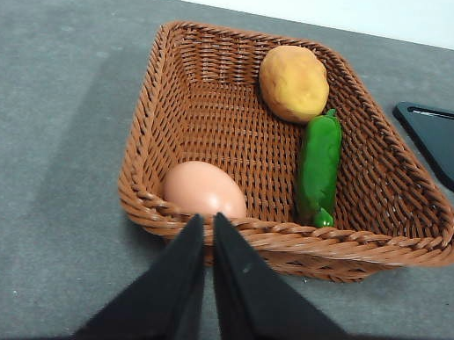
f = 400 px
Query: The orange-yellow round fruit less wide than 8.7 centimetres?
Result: Yep.
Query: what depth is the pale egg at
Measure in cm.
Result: 24
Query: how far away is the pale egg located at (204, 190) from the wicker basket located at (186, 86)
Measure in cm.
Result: 19
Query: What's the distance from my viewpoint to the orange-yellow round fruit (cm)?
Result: 37
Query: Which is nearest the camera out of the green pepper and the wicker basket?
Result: green pepper
